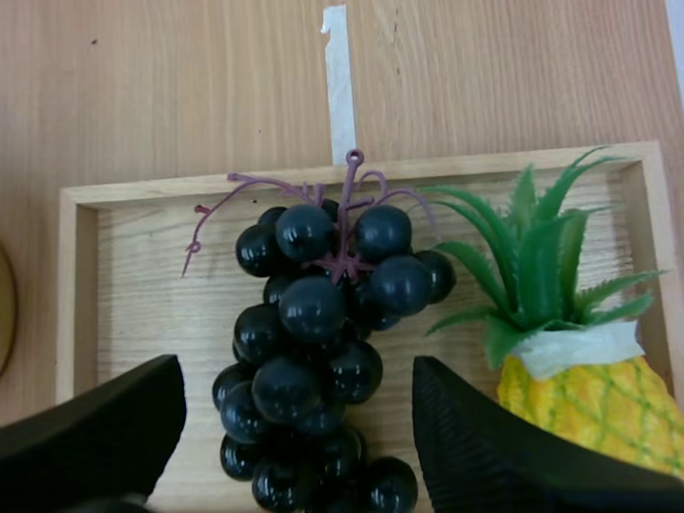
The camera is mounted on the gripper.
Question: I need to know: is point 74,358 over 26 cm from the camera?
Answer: no

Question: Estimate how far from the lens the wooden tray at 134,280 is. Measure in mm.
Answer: The wooden tray at 134,280 sits about 198 mm away.

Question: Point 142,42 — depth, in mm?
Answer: Point 142,42 sits about 218 mm away.

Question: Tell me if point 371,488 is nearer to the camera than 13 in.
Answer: yes

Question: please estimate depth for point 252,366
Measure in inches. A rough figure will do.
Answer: The camera is 6 in from point 252,366.

